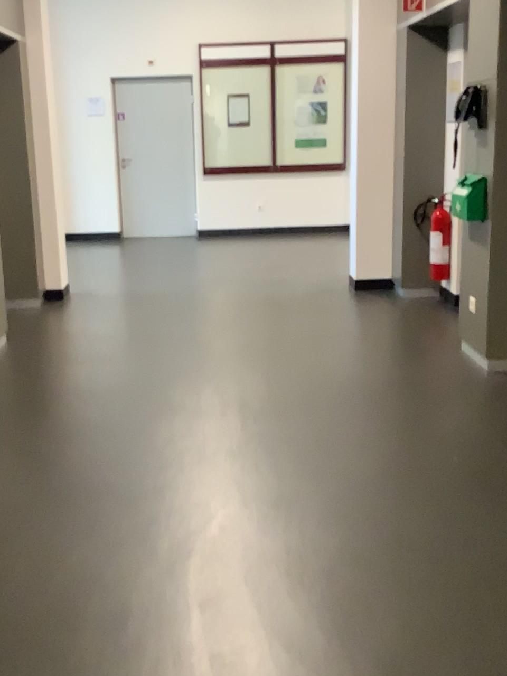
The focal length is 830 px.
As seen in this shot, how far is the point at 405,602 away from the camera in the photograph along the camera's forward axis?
100 inches

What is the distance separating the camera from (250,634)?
2400 mm

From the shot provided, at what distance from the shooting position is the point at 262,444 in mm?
3762

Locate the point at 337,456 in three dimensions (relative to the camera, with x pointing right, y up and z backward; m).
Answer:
(0.36, -0.51, -3.63)

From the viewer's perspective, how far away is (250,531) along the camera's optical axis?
2972 millimetres

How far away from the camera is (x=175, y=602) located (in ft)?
8.37

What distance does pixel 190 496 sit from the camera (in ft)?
10.7

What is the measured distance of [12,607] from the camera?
2528 mm

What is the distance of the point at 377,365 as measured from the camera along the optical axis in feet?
16.3

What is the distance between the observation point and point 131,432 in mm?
3918

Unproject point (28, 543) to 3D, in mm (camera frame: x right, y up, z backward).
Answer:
(-783, -715, -2902)
